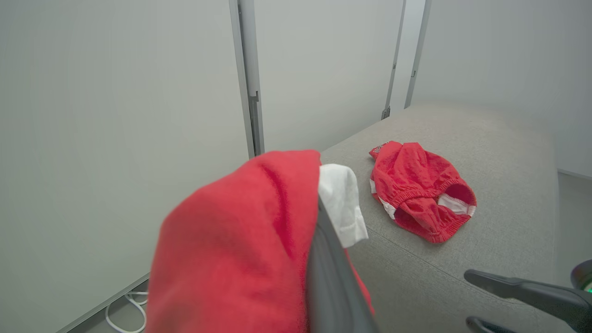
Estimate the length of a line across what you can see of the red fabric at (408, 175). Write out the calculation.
True size ≈ 21.5 cm
Endpoints: (382, 144), (455, 231)
Size in pixels = sqrt((455 - 382)^2 + (231 - 144)^2) = 114 px
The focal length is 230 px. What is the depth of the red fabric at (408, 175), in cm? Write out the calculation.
Distance = focal length * true size / size in pixels = 230 * 21.5 / 114 = 43.4 cm
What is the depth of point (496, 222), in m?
0.39
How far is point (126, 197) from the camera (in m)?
0.53
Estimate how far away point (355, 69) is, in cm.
106.9
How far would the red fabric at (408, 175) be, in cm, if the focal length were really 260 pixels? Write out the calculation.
Distance = focal length * true size / size in pixels = 260 * 21.5 / 114 = 49.0 cm
